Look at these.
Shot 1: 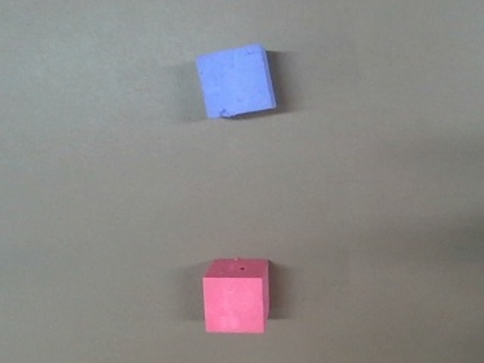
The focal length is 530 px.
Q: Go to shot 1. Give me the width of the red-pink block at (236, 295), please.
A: roughly 6.6 centimeters
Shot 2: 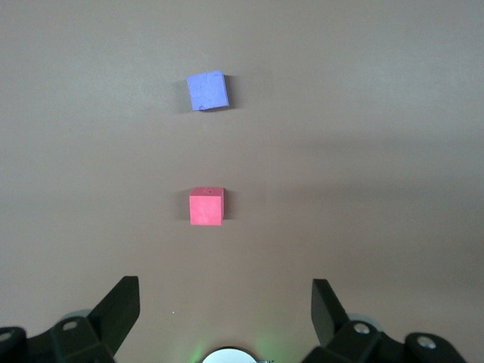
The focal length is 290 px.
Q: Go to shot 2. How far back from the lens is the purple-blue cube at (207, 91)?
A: roughly 50.5 centimeters
